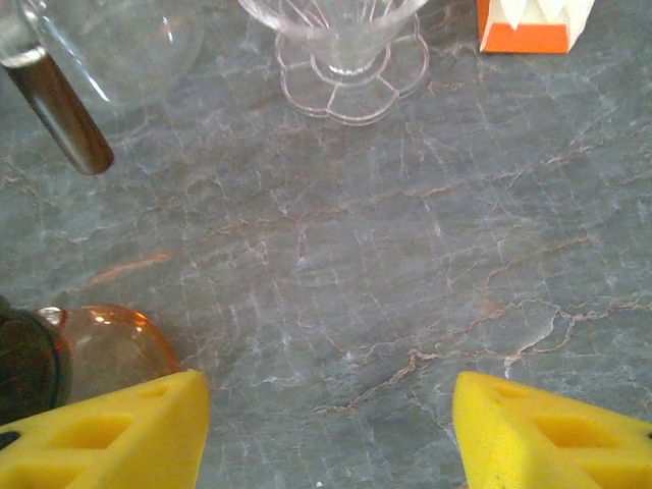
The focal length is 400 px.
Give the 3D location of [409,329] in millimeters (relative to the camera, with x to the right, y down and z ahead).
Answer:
(42, 47, 213)

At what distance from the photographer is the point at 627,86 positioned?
0.763 ft

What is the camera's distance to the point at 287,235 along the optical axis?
23.4 cm

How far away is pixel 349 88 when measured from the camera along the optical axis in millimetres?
244

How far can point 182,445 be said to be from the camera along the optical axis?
3.11 inches

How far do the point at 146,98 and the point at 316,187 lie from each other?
0.14m

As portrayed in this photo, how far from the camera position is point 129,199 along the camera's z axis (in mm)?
253

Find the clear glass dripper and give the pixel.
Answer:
(346,46)

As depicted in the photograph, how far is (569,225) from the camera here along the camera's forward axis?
0.710 ft

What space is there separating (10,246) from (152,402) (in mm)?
252

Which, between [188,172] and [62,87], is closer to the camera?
[62,87]

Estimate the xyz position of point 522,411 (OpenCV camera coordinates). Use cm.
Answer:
(3.4, 3.0, 7.0)

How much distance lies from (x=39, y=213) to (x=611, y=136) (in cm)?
35.6

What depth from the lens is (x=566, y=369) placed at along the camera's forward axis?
0.653 feet

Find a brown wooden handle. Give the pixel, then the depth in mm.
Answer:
[61,117], 197 mm

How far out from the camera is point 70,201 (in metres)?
0.26

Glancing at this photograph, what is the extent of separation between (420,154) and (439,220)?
0.04 m

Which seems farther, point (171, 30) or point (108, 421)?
point (171, 30)

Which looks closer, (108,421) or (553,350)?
(108,421)
